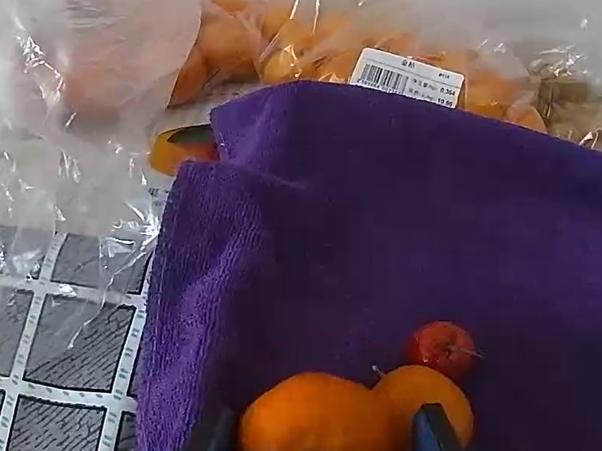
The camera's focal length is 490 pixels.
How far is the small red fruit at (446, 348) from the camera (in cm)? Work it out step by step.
Real size ≈ 2.4 cm
Opposite edges: (411, 335), (477, 360)
Size in pixels = √((477 - 411)² + (360 - 335)²) = 71 px
Depth = focal length × real size / size in pixels = 490 × 2.4 / 71 = 16.6 cm
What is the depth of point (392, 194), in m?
0.206
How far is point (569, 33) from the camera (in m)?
0.255
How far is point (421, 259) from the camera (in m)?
0.194
